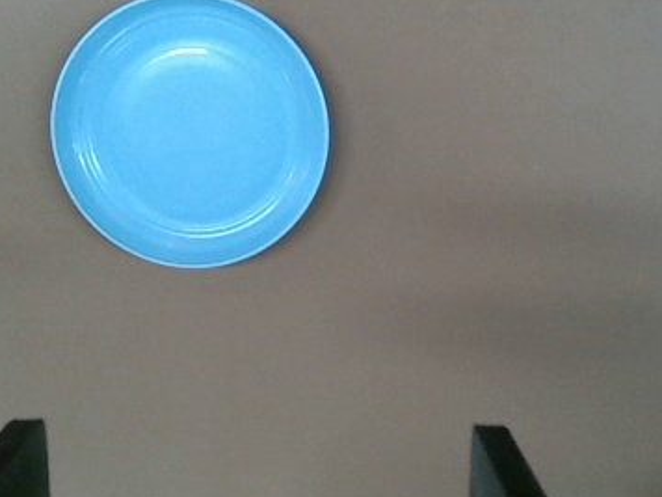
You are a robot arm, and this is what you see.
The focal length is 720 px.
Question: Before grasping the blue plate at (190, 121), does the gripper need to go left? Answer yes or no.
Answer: yes

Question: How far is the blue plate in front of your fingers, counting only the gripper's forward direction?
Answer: 37.9 cm

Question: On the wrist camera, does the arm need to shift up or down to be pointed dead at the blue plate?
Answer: up

